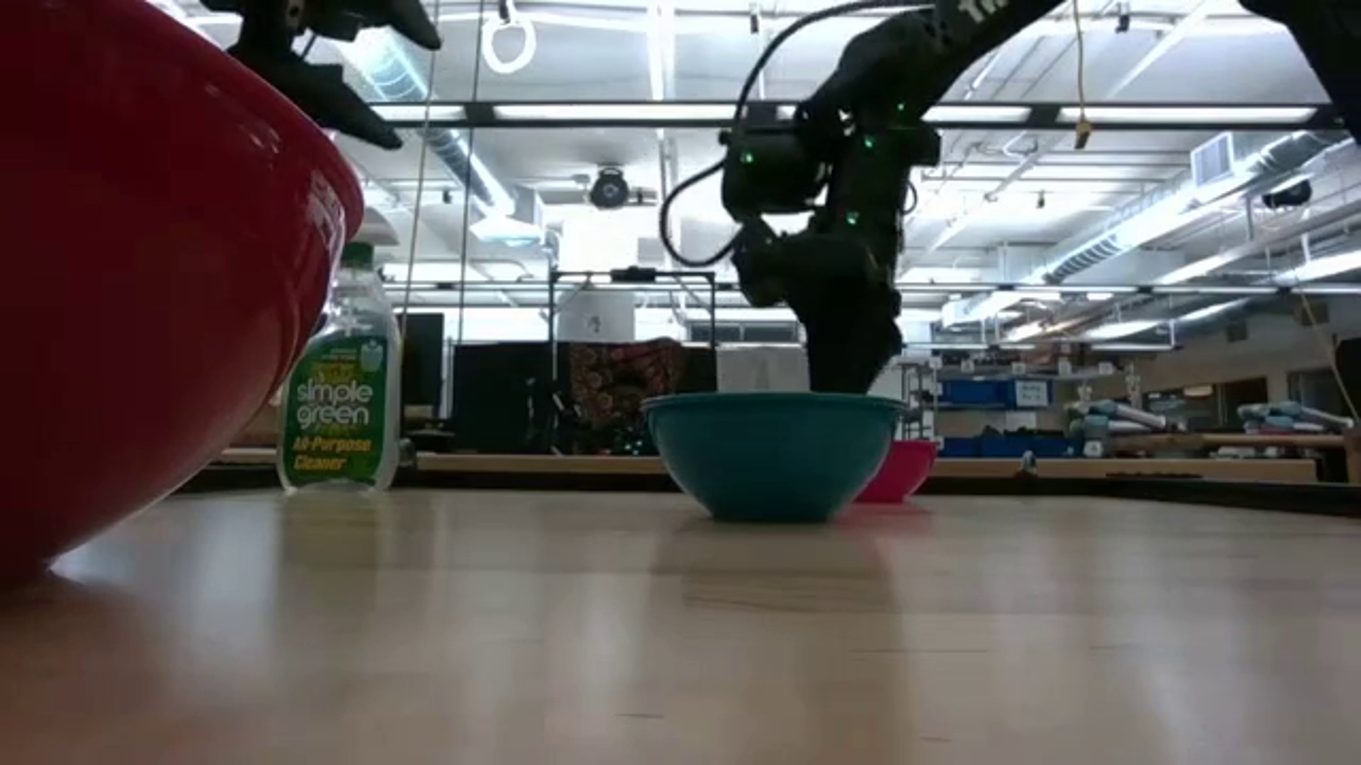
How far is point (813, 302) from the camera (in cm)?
43.2
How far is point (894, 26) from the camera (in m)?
0.476
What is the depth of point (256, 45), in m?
0.354
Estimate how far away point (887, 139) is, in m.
0.477
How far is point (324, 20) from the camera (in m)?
0.400
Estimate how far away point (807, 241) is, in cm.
40.4
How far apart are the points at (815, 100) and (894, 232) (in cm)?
10.7
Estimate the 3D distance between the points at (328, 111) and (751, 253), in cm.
26.2
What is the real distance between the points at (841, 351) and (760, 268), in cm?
8.9
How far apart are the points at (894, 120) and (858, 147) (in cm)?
4.9
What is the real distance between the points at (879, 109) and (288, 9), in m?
0.363
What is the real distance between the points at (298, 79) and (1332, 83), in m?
0.596
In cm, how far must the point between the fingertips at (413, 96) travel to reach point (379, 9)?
4.0
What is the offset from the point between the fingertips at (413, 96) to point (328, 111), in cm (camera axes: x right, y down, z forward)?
-4.4, 0.6, 0.4
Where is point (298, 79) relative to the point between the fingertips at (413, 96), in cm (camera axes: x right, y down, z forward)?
-6.3, -1.3, 1.1
